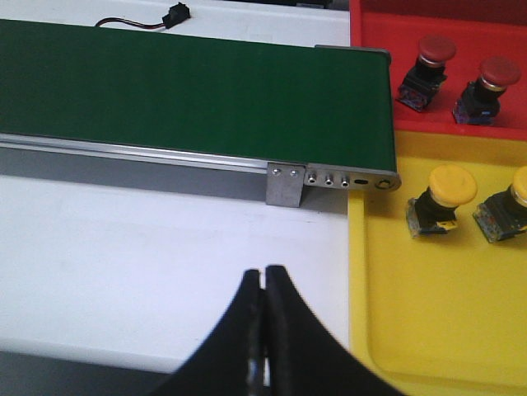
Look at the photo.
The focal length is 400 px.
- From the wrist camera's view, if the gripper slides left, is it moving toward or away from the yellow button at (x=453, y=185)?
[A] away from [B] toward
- [A] away from
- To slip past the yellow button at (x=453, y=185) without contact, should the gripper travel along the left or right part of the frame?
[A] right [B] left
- [B] left
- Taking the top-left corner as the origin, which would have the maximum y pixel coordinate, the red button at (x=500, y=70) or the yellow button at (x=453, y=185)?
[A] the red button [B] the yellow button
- [B] the yellow button
